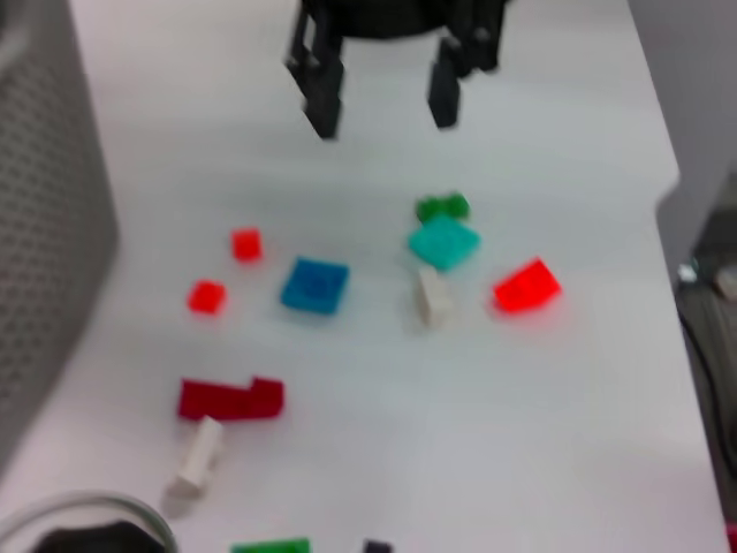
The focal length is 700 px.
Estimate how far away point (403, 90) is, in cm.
57.9
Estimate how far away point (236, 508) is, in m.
0.300
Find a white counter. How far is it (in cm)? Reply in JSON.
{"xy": [553, 438], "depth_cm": 32.9}
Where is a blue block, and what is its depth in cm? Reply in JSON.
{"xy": [314, 285], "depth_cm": 38.9}
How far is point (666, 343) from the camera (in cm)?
37.5
